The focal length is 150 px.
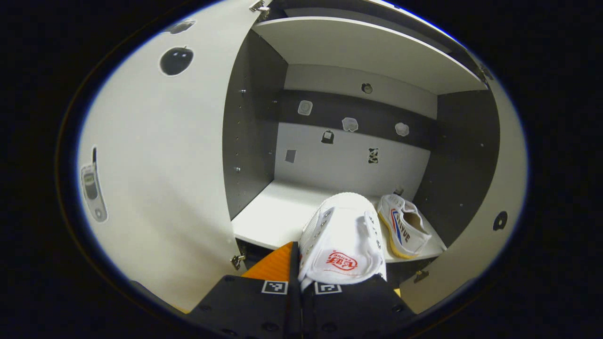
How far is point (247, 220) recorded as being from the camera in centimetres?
27.5

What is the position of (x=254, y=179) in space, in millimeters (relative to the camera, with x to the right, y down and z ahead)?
(-109, 21, 336)

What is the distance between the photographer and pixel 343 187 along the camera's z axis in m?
0.45

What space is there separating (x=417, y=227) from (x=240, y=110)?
1.297ft

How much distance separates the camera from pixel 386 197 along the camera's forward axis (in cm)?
33.7

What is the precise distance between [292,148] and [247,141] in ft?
0.60

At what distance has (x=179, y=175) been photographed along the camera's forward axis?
0.12m

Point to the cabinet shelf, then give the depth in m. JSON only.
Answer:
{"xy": [278, 221], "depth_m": 0.288}

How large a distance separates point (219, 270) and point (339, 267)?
24.2 centimetres

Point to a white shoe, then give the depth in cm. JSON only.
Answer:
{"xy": [343, 240], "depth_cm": 10.9}

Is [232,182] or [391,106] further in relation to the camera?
[391,106]

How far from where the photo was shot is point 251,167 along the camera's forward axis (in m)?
0.31

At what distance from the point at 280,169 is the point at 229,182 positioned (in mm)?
240

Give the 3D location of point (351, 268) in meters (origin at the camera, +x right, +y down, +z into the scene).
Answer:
(0.036, 0.079, 0.082)

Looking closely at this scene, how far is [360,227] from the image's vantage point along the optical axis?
122 mm

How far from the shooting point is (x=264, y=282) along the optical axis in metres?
0.06

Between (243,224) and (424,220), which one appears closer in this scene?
(243,224)

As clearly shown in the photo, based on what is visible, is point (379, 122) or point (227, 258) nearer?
point (227, 258)

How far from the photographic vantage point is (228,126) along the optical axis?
0.20 metres
